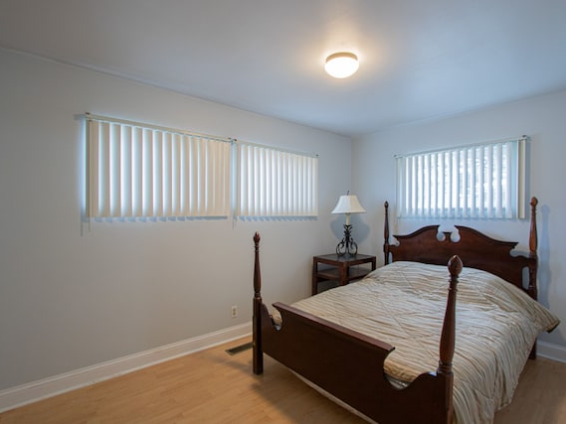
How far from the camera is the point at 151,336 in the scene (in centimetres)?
274

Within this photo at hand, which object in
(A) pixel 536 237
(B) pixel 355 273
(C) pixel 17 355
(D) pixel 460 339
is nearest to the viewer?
(D) pixel 460 339

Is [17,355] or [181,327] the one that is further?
[181,327]

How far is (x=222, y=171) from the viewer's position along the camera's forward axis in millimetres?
3165

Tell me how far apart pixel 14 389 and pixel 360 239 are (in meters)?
3.80

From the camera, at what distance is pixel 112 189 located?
8.37 feet

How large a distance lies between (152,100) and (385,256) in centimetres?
315

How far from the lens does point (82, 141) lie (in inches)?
96.1

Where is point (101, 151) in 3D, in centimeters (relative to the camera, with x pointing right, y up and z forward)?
(-147, 49, 250)

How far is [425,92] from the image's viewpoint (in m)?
2.76

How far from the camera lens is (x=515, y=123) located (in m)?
2.91

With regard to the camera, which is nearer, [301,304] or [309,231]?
[301,304]

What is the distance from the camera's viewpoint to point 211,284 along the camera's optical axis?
3.10 meters

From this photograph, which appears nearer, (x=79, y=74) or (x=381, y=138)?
(x=79, y=74)

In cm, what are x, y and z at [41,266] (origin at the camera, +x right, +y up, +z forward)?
(-178, -40, 228)

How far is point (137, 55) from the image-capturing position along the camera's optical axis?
2.22 meters

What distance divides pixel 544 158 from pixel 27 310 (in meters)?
4.52

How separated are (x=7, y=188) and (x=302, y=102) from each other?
8.26 ft

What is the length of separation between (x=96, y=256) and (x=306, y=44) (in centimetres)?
229

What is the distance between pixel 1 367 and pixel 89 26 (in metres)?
2.36

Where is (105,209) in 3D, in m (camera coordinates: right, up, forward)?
(-1.45, 0.02, 2.51)

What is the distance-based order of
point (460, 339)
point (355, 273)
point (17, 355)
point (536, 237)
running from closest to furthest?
1. point (460, 339)
2. point (17, 355)
3. point (536, 237)
4. point (355, 273)

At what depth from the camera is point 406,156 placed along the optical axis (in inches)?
148
